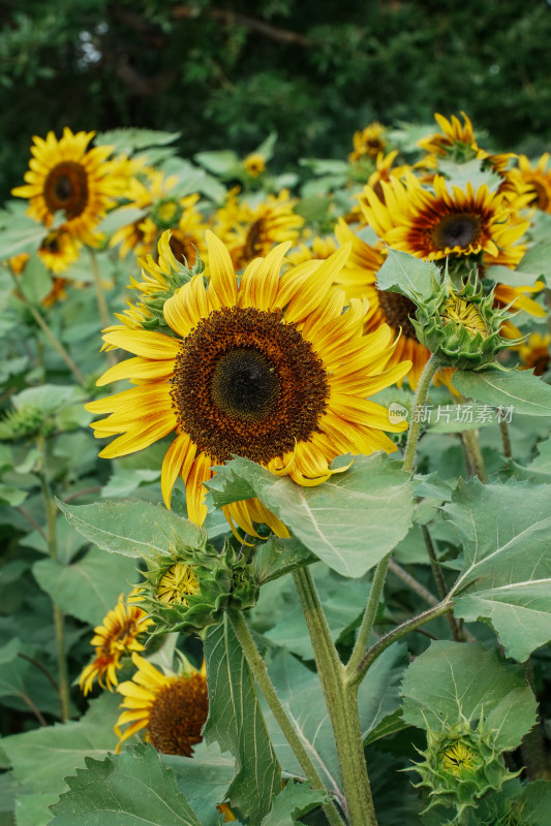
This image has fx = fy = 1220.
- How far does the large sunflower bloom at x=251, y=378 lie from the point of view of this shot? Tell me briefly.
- Roughly 65.6 centimeters from the viewpoint.
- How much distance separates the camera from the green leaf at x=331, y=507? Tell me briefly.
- The camera is 56.9 centimeters from the green leaf at x=331, y=507.
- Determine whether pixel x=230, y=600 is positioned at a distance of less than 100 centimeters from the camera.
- yes
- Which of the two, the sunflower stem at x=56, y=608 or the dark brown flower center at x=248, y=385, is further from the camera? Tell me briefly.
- The sunflower stem is deeper.
